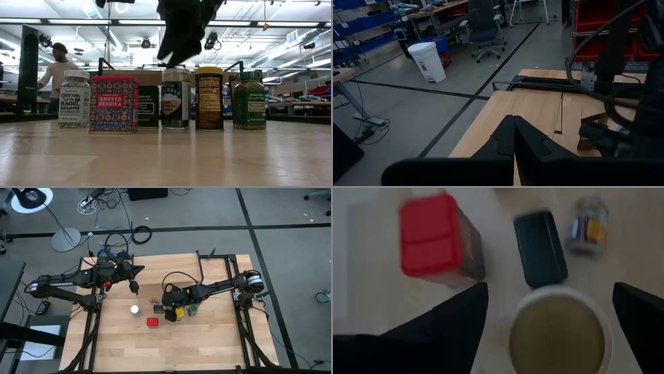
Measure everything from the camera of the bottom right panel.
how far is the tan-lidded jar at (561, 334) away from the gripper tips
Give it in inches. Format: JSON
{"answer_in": 1.1}
